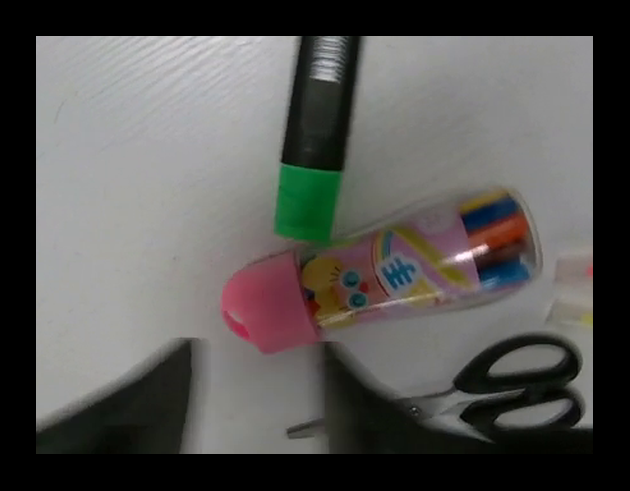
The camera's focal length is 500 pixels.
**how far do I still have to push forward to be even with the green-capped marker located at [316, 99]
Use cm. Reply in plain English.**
To be level with the green-capped marker located at [316, 99], the gripper must still advance 10.6 cm.

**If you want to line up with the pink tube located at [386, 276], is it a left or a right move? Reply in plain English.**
The pink tube located at [386, 276] is positioned to the gripper's right.

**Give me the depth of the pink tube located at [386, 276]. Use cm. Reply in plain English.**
Seen from the camera, the pink tube located at [386, 276] lies at a depth of 20.2 cm.

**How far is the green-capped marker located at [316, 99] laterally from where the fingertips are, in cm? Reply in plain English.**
The off-center distance of the green-capped marker located at [316, 99] from the gripper centerline is 2.2 cm right.

